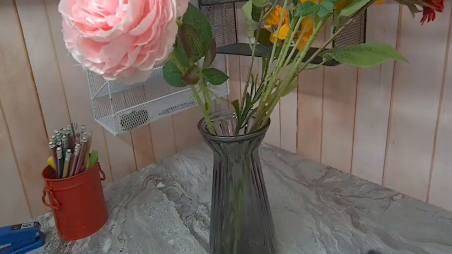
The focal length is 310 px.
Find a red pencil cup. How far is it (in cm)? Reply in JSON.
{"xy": [72, 195], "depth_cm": 53.3}
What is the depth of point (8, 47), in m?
0.608
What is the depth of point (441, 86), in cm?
51.8
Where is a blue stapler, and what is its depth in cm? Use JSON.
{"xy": [17, 239], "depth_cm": 52.6}
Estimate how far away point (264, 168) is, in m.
0.725
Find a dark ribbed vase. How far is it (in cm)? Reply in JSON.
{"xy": [240, 228], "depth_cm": 41.0}
